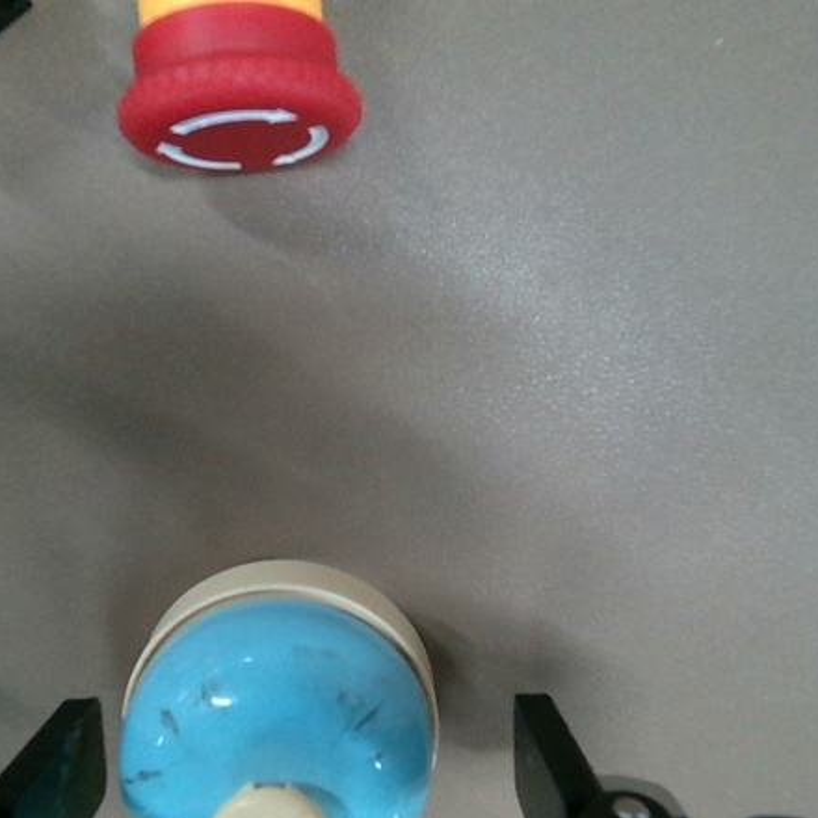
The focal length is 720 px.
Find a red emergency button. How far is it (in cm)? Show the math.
Pixel: (242, 92)
Endpoints: (131, 87), (354, 87)
Span in pixels = 354 - 131 = 223 px
Real span ~ 3.2 cm
Depth = focal length * real span / span in pixels = 720 * 3.2 / 223 = 10.3 cm
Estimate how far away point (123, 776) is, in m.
0.125
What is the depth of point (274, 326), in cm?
13.9
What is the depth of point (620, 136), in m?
0.133
